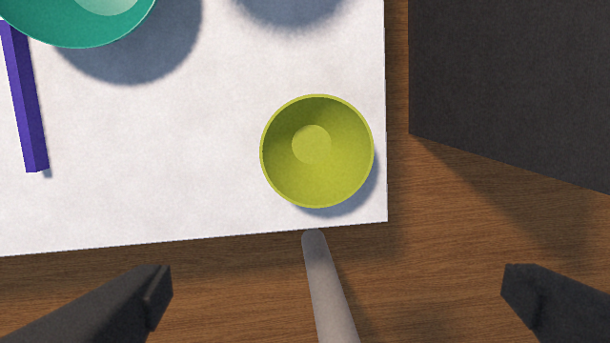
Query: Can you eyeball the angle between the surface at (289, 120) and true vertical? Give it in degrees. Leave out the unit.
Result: 30
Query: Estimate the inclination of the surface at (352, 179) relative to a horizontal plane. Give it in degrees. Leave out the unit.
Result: 66
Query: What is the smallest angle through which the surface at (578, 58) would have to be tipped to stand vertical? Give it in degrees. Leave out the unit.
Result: 0
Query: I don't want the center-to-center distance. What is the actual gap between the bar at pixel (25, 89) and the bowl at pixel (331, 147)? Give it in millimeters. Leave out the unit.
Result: 241
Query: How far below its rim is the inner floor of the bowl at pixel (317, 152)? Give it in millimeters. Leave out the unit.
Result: 60
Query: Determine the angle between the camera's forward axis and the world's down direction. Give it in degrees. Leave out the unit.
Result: 13
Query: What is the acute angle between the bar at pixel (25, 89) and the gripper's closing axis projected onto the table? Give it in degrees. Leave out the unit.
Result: 89
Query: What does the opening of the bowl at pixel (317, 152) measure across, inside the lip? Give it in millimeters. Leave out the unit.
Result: 110
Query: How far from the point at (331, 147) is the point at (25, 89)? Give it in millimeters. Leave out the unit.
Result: 327
